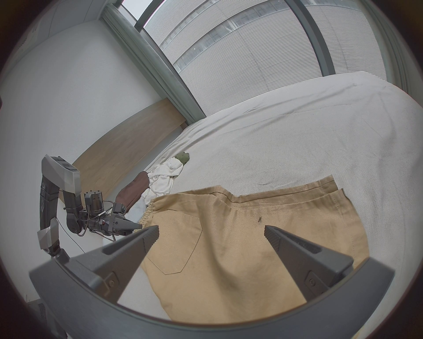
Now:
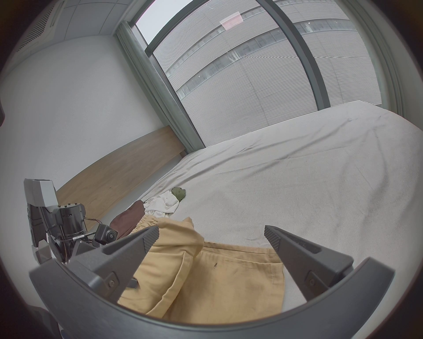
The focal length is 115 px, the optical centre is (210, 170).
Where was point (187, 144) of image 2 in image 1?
[187, 116]
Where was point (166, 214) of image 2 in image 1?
[170, 177]
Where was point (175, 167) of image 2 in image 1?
[177, 138]
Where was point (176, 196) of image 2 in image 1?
[179, 160]
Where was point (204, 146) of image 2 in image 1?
[205, 116]
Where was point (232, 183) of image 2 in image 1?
[237, 139]
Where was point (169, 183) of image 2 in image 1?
[172, 152]
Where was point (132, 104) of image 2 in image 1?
[127, 80]
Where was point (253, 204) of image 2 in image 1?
[261, 152]
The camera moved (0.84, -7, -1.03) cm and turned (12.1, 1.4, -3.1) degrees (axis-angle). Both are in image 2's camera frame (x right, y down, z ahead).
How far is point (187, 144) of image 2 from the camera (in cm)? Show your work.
In image 1: (187, 116)
Lens distortion: small
Without the rotation = (187, 116) rotated by (-12.1, -1.4, 3.1) degrees = (188, 142)
Parallax in y = 142 - 144 = -2 px, too small to triangulate
Depth by eye ≈ 143.5 cm
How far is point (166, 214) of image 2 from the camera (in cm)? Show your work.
In image 1: (170, 177)
Lens distortion: too large to triangulate
Depth by eye ≈ 45.9 cm
